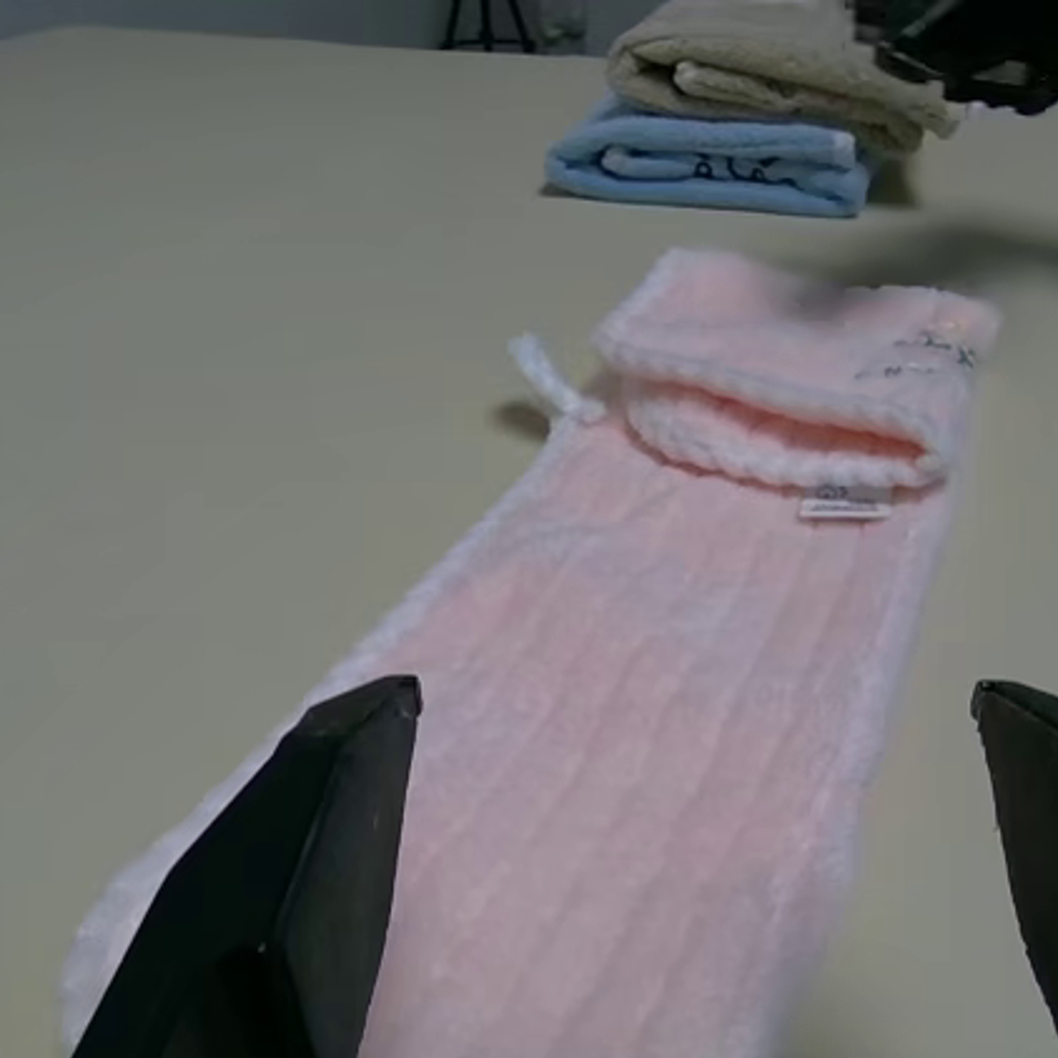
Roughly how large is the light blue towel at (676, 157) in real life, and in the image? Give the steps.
Real span ~ 16.2 cm
Opposite edges: (559, 142), (868, 182)
Span in the image = sqrt((868 - 559)**2 + (182 - 142)**2) = 312 px
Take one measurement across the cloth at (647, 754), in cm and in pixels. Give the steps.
Real span ~ 12.8 cm
Opposite edges: (334, 669), (859, 812)
Span in the image = sqrt((859 - 334)**2 + (812 - 669)**2) = 544 px
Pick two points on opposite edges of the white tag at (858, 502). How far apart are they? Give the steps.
Real span ~ 2.6 cm
Opposite edges: (801, 502), (891, 502)
Span in the image = 891 - 801 = 90 px
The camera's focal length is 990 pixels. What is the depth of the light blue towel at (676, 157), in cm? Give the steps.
Depth = focal length * real span / span in the image = 990 * 16.2 / 312 = 51.4 cm
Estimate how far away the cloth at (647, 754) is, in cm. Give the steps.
Depth = focal length * real span / span in the image = 990 * 12.8 / 544 = 23.3 cm
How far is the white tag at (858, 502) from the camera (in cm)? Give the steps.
Depth = focal length * real span / span in the image = 990 * 2.6 / 90 = 28.6 cm
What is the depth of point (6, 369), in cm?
39.3
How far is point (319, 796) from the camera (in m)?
0.09
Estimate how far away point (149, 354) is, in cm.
40.0
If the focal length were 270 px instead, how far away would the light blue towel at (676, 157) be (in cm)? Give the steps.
Depth = focal length * real span / span in the image = 270 * 16.2 / 312 = 14.0 cm
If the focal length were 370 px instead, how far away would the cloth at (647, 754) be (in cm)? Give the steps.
Depth = focal length * real span / span in the image = 370 * 12.8 / 544 = 8.7 cm
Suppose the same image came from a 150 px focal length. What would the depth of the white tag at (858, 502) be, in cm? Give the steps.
Depth = focal length * real span / span in the image = 150 * 2.6 / 90 = 4.3 cm
